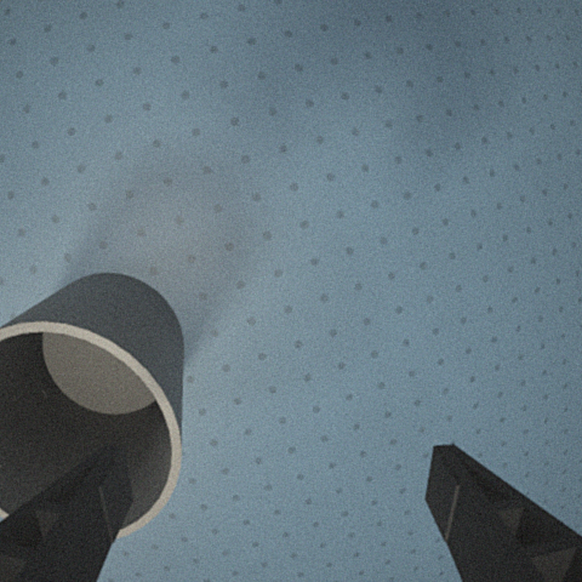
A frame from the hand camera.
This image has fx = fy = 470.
**Question:** How far is the mug at <72, 395> from the end effector fingertips?
**Answer:** Looks like 17.6 cm.

**Question:** What lateral offset separates the surface at <440, 422> from the gripper's fingertips?
**Answer:** Estimate: 10.7 cm right.

**Question:** to reach the surface at <279, 61> the gripper should move how much each direction in its frame
**Answer:** You'd move 0.1 cm right, 14.1 cm up and 15.8 cm forward.

**Question:** How far must the jaws travel forward to reach the level of the surface at <440, 422>?
**Answer:** The surface at <440, 422>: 17.2 cm.

